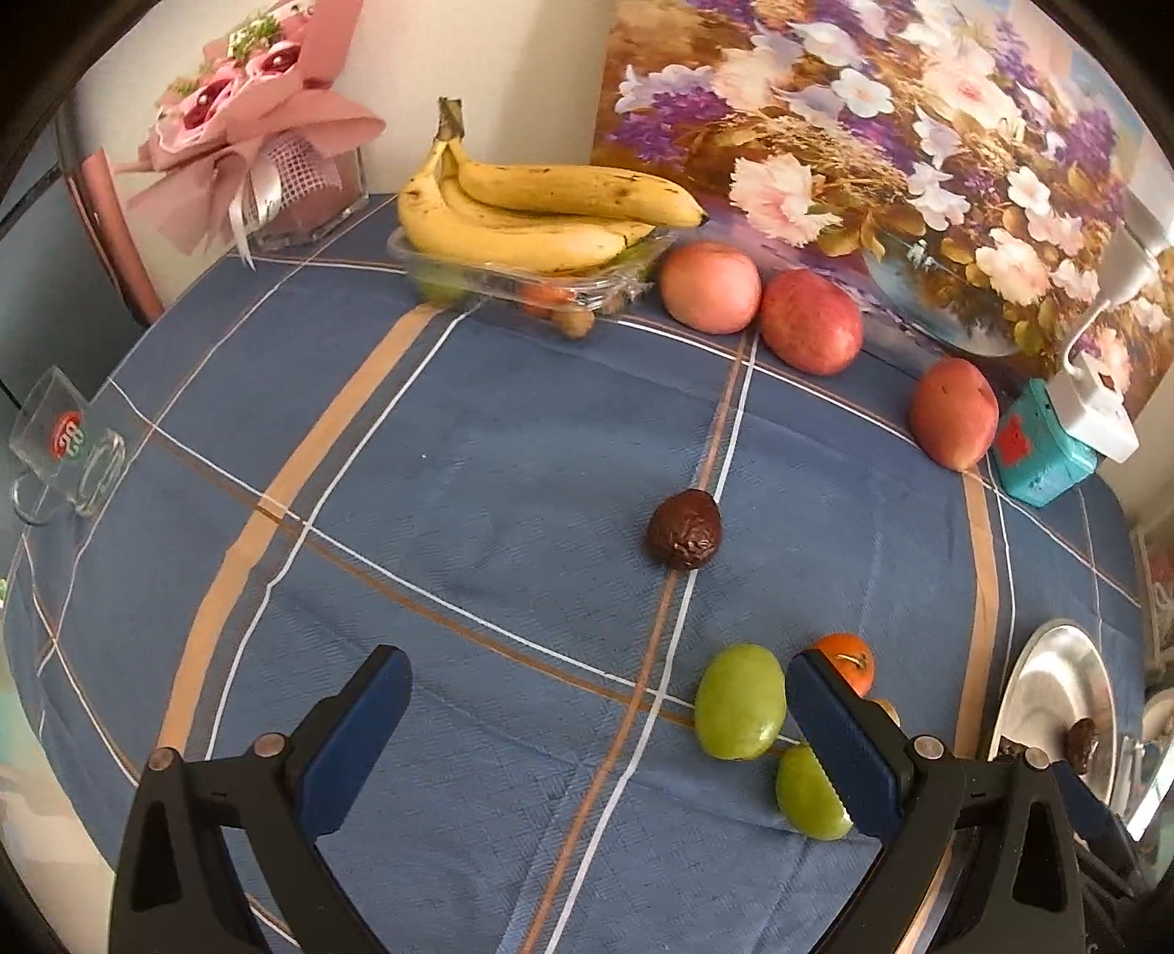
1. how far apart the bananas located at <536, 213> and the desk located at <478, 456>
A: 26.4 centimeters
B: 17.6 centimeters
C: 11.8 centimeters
B
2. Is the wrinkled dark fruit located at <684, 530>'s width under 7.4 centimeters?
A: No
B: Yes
B
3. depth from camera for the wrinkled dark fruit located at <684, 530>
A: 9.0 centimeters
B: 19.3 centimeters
B
